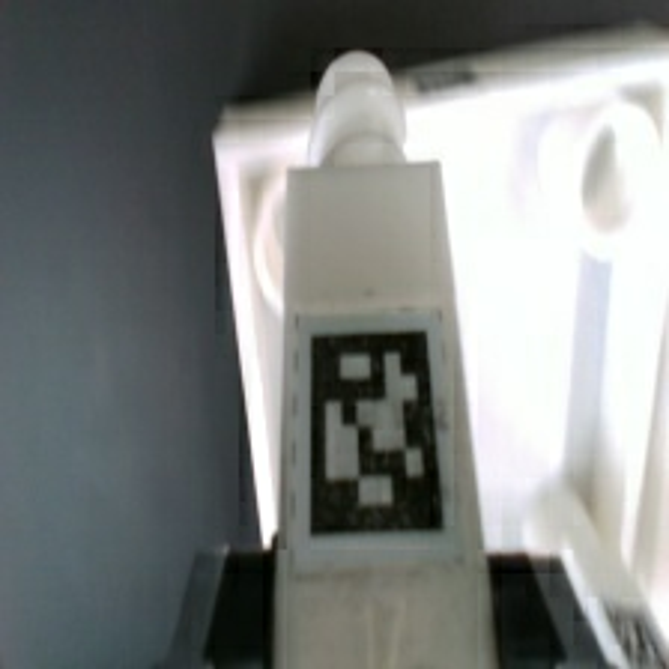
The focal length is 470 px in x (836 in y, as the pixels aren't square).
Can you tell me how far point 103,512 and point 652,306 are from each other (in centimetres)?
25.0

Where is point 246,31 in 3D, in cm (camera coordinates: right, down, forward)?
(-3.5, -6.3, 17.7)

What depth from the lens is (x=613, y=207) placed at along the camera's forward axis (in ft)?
0.618

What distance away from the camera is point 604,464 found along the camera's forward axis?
231mm

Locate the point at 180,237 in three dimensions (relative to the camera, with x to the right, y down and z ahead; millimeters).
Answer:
(-65, -21, 194)

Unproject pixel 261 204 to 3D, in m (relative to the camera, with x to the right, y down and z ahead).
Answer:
(-0.031, -0.028, 0.185)

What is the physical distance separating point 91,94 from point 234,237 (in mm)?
60

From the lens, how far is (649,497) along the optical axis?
21.6 centimetres

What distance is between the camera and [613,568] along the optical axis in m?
0.205

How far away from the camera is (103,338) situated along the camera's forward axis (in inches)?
7.96

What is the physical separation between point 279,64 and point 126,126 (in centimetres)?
6.0

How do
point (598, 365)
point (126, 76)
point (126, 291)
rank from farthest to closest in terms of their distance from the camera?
point (598, 365) → point (126, 291) → point (126, 76)

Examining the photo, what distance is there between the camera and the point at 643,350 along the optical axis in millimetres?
207

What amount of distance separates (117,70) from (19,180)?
4.8 cm

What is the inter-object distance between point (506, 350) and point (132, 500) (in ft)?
0.586

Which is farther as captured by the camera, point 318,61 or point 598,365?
point 598,365

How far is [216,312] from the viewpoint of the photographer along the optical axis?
0.203m

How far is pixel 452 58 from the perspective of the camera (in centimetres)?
18.4

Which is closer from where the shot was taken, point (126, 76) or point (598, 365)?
point (126, 76)

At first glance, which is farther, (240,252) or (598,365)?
(598,365)

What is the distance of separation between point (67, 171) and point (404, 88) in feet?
0.435

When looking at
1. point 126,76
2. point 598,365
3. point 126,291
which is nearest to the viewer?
point 126,76

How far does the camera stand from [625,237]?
19.0 cm
